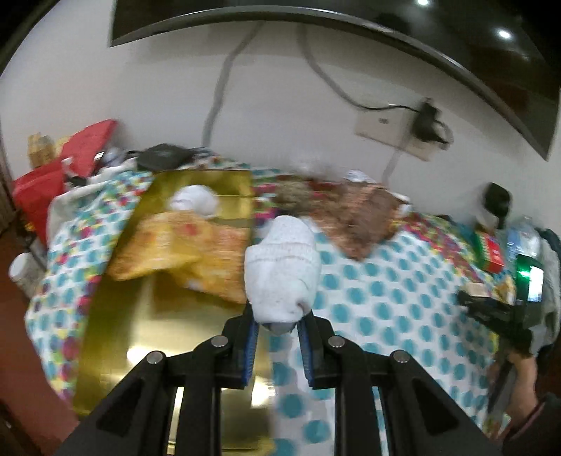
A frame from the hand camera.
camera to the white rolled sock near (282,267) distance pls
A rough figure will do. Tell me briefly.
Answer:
101 millimetres, roughly.
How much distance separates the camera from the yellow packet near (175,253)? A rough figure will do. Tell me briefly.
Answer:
About 181 millimetres from the camera.
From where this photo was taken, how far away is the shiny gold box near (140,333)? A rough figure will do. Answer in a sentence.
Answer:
It's about 170 millimetres away.
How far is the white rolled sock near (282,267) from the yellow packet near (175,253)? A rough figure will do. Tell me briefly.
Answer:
Looks like 124 millimetres.
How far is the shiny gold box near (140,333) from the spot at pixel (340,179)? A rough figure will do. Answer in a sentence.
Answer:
That's roughly 437 millimetres.
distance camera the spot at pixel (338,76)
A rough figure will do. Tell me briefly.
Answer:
Roughly 285 millimetres from the viewpoint.
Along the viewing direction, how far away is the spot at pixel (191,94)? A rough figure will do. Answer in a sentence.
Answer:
The spot at pixel (191,94) sits about 348 millimetres away.
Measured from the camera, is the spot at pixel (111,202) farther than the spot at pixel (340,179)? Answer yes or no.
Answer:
No
